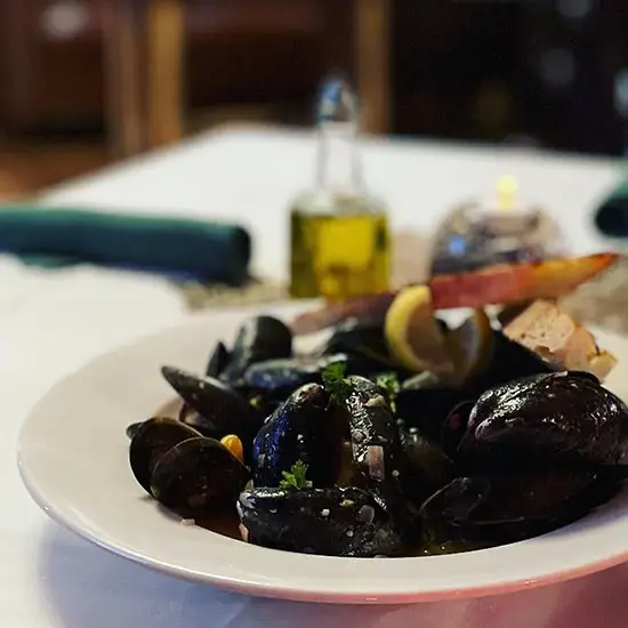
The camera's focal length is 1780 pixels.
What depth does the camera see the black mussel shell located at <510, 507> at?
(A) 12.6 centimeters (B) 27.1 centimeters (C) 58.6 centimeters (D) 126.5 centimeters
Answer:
C
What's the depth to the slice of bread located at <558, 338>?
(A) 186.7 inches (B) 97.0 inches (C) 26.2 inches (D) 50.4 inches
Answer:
C
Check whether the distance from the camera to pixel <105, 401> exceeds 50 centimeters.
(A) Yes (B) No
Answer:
A
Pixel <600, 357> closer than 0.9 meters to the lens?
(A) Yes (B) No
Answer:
A
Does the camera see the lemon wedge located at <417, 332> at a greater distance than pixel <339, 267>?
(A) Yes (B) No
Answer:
B
